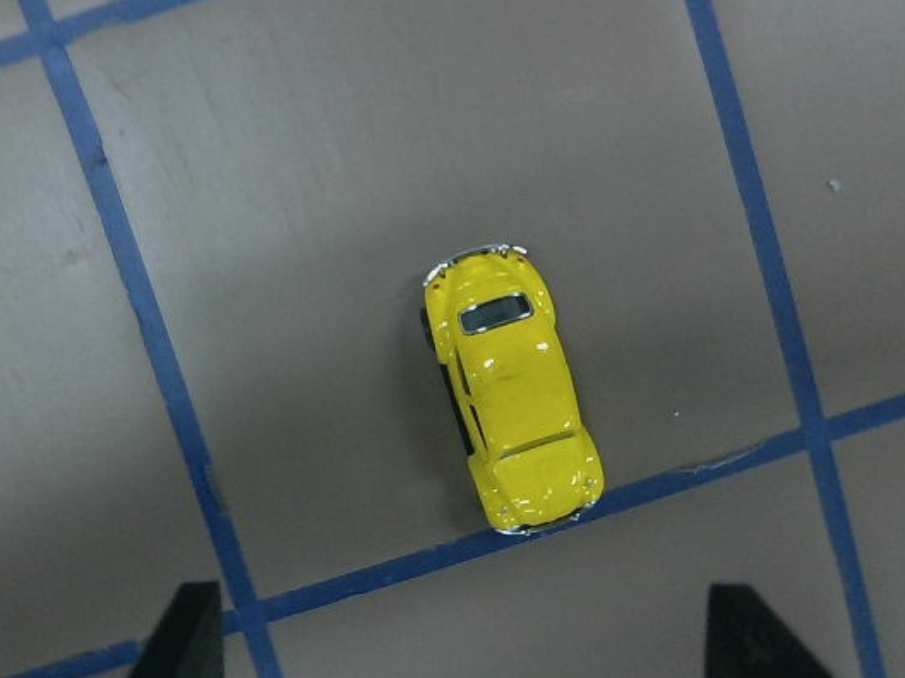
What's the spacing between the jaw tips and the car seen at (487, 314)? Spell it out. One hundred thirty-one millimetres.
